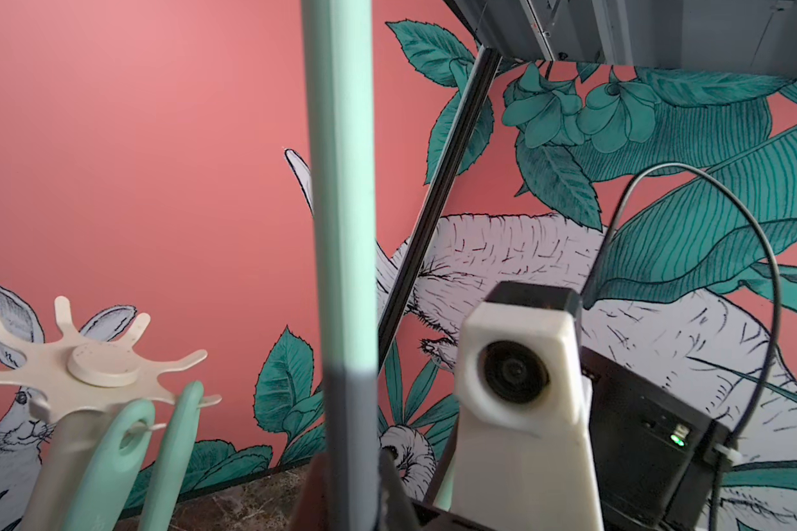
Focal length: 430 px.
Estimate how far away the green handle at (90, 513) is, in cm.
15.6
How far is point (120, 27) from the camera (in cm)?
47.5
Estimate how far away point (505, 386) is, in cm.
13.5
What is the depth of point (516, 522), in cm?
14.7
